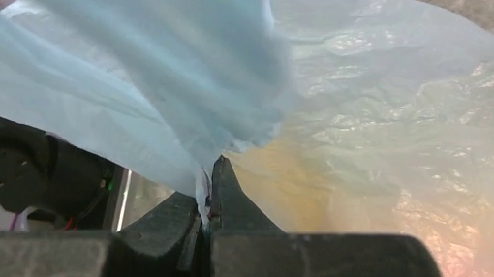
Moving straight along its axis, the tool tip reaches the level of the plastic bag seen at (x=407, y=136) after 7cm.
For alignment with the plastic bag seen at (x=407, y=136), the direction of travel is right.
